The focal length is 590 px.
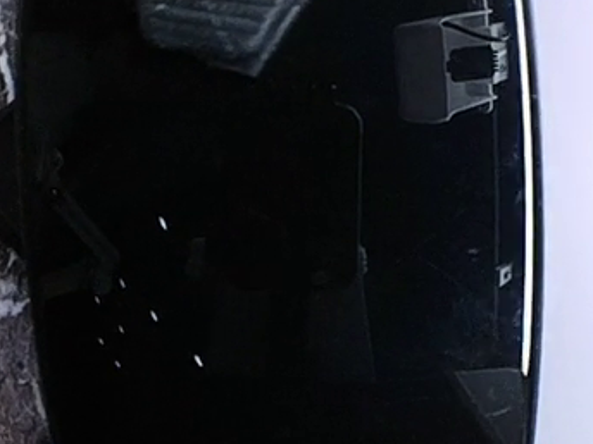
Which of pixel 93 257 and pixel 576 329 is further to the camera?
pixel 576 329

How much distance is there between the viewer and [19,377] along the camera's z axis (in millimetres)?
223

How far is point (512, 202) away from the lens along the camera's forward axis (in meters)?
0.071

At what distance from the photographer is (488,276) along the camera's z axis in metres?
0.073

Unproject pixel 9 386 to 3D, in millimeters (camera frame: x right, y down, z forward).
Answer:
(-118, 68, 217)

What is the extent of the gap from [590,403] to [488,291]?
61.1 centimetres

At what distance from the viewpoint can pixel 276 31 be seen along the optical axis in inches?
2.52

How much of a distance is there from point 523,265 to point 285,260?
3.1 cm

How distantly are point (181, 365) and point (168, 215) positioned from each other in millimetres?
20

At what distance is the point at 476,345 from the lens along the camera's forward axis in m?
0.074

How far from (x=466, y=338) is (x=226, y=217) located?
0.035 meters

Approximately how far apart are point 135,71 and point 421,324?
47 mm

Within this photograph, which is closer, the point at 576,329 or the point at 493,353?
the point at 493,353

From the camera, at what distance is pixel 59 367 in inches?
2.91

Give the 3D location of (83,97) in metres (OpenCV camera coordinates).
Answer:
(-0.026, -0.015, 0.068)

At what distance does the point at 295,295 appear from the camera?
0.073 meters

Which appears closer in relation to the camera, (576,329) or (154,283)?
(154,283)

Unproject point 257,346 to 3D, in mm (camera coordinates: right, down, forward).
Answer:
(-5, 16, 74)

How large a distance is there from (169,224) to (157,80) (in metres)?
0.017

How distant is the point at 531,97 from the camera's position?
0.069 meters

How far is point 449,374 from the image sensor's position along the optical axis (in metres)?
0.075
